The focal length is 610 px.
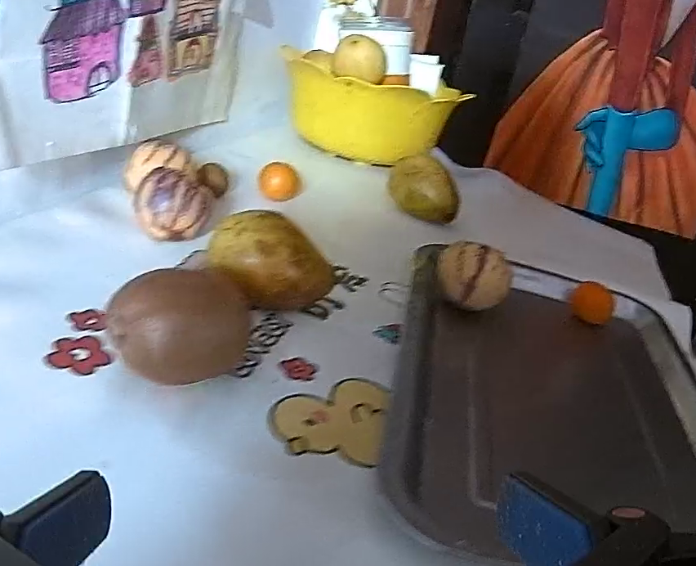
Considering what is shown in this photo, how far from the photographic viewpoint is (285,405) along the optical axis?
0.858 feet

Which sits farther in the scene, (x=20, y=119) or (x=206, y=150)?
(x=206, y=150)

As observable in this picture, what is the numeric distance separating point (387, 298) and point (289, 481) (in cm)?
18.0

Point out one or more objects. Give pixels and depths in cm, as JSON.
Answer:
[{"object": "yellow-green pear", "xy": [274, 258], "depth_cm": 30.5}, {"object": "brown kiwi", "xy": [180, 326], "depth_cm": 22.9}, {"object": "small orange", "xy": [592, 302], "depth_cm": 40.7}, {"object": "yellow bowl", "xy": [364, 111], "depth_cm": 58.6}, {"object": "striped tan melon", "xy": [470, 273], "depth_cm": 37.2}, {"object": "grey metal tray", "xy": [528, 417], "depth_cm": 29.8}]

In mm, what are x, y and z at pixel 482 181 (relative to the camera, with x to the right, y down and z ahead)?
(161, -123, 708)

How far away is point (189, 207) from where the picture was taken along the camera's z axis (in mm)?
359

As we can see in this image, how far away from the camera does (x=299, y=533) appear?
198 mm

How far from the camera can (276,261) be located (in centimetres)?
30.6

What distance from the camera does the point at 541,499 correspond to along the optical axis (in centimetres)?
11.3

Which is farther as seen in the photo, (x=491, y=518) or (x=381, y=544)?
(x=491, y=518)

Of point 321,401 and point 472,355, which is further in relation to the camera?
point 472,355

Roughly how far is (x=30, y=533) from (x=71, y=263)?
0.853ft

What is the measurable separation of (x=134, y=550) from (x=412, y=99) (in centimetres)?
50.2

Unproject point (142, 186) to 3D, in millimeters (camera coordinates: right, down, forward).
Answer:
(-127, -61, 359)

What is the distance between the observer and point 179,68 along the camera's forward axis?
0.47 meters

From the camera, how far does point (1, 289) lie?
278 millimetres

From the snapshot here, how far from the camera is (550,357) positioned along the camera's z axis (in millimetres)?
358

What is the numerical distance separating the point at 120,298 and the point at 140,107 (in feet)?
0.84
